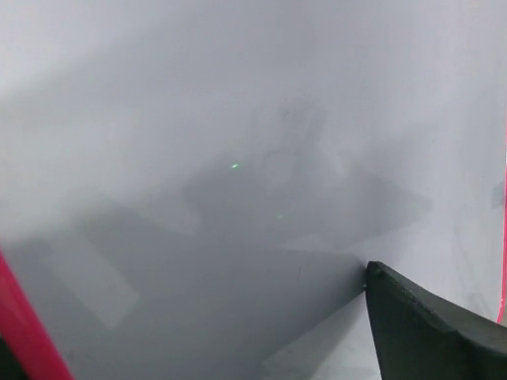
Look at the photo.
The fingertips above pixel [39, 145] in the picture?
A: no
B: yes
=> A
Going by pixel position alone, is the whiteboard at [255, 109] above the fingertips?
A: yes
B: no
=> A
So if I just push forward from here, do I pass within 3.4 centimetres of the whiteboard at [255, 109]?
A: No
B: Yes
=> A
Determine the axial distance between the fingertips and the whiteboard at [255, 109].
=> 0.5 centimetres
